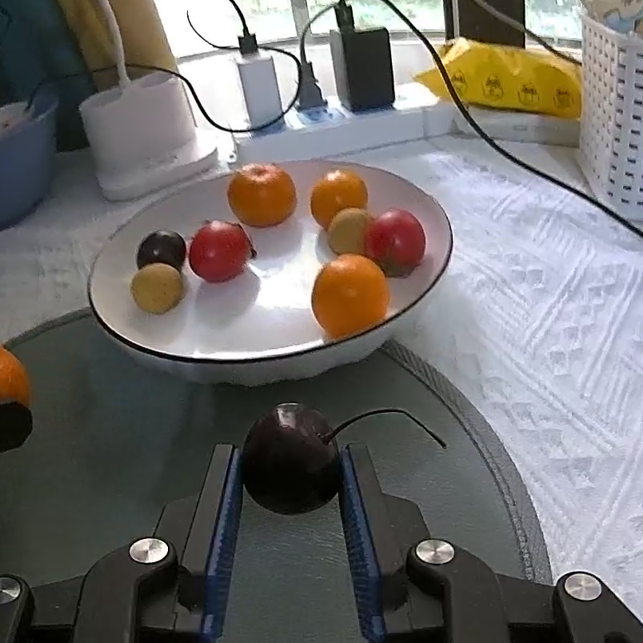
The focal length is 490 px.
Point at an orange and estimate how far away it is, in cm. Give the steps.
Position in the image: (350, 291)
Edges: (312, 306), (386, 281)
Size in the image = √((386 − 312)² + (306 − 281)²) = 78 px
Physical size ≈ 3.1 cm
Depth = focal length × physical size / size in the image = 490 × 3.1 / 78 = 19.5 cm
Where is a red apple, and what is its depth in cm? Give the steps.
Position in the image: (221, 247)
Edges: (199, 276), (239, 226)
Size in the image = √((239 − 199)² + (276 − 226)²) = 64 px
Physical size ≈ 3.2 cm
Depth = focal length × physical size / size in the image = 490 × 3.2 / 64 = 24.5 cm
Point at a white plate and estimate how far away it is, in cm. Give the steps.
Position in the image: (253, 330)
Edges: (93, 307), (451, 242)
Size in the image = √((451 − 93)² + (307 − 242)²) = 364 px
Physical size ≈ 16.4 cm
Depth = focal length × physical size / size in the image = 490 × 16.4 / 364 = 22.1 cm
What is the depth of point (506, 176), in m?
0.30
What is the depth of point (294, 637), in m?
0.13
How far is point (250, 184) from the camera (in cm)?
27.2
